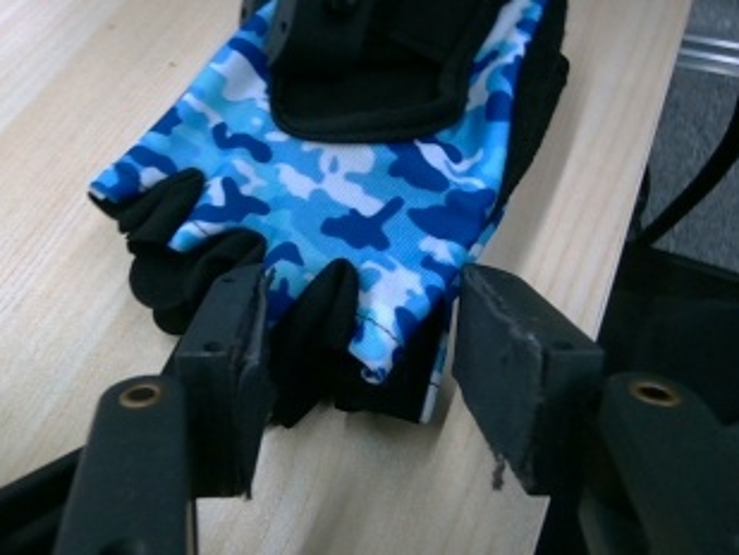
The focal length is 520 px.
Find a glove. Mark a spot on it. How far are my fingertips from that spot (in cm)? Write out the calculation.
Where the fingertips would meet: at (367, 302), depth ≈ 11.4 cm
Glove: at (362, 218), depth ≈ 11.7 cm
Forward = object depth - fingertip depth = 11.7 - 11.4 = 0.3 cm
Right of the fingertips ≈ -0.1 cm
Down from the fingertips ≈ -1.9 cm
Straight-line distance = √(forward² + right² + down²) = √(0.3² + (-0.1)² + (-1.9)²) = 1.9 cm
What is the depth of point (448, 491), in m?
0.110
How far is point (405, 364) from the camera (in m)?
0.104
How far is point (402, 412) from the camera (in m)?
0.112
